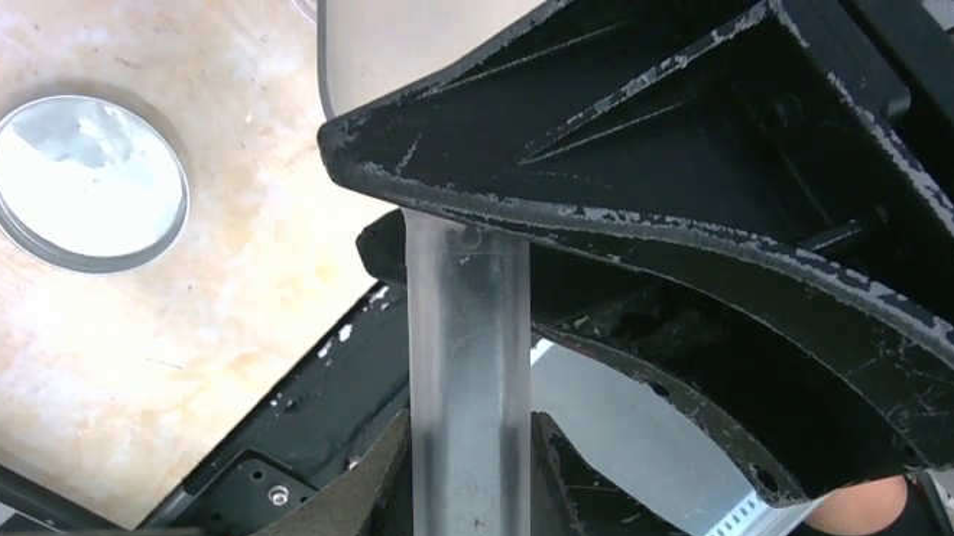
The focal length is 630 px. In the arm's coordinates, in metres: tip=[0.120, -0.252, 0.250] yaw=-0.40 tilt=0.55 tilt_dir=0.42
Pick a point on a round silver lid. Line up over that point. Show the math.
Round silver lid: pixel (84, 184)
Going straight down, the gripper lands at: (475, 428)
Gap right in the image: about -0.105 m
Gap up in the image: about 0.018 m
Image right, in the arm's axes = (cos(yaw), sin(yaw)) = (cos(-0.40), sin(-0.40)) = (0.921, -0.389)
Image up, in the arm's axes = (-sin(yaw), cos(yaw)) = (0.389, 0.921)
Move = gap right * image right + gap up * image up = -0.105 * (0.921, -0.389) + 0.018 * (0.389, 0.921) = (-0.090, 0.057) m
Goal = tip + move = (0.120, -0.252) + (-0.090, 0.057) = (0.030, -0.195) m
Length of the move = sqrt((-0.090)^2 + 0.057^2) = 0.107 m
Lined up before moving (within 0.02 m)? 0.107 >= 0.02, so no
